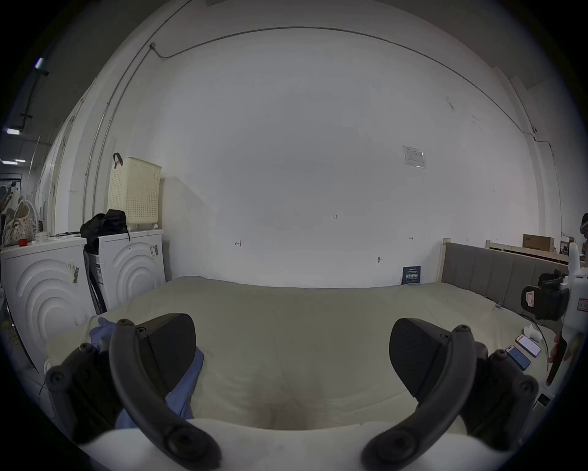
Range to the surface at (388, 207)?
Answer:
about 109.1 cm
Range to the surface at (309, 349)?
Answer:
about 48.5 cm
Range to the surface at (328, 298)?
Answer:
about 90.6 cm
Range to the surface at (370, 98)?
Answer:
about 102.7 cm
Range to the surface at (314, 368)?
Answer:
about 39.6 cm
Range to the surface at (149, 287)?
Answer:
about 87.0 cm
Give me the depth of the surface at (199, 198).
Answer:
about 112.4 cm
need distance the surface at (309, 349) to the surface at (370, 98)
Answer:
about 168.1 cm
